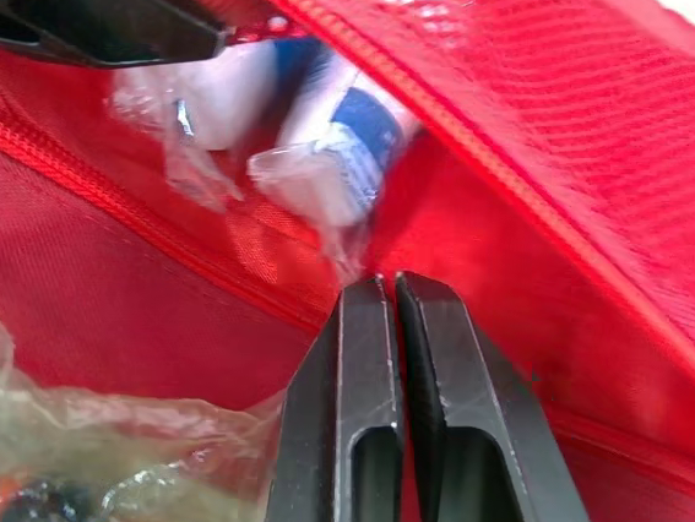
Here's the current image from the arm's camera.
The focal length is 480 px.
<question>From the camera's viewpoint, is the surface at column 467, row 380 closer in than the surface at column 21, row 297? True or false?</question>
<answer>True.</answer>
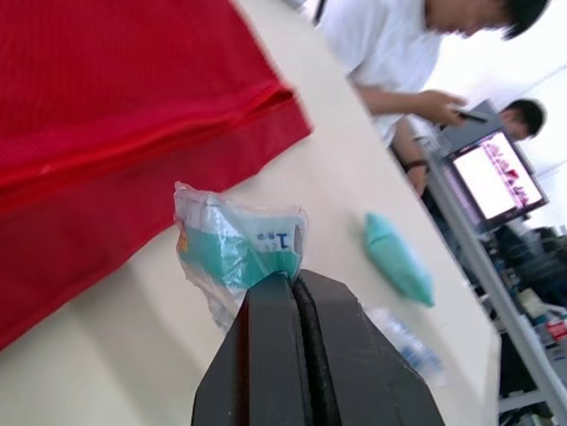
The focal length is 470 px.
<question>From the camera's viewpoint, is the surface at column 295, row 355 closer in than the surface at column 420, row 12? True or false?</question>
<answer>True.</answer>
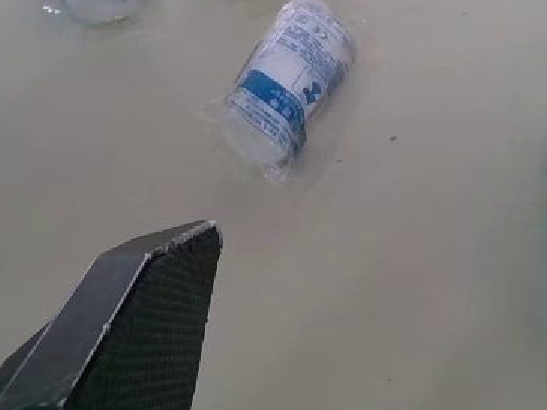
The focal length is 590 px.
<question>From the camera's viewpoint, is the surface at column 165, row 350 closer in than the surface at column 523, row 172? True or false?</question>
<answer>True.</answer>
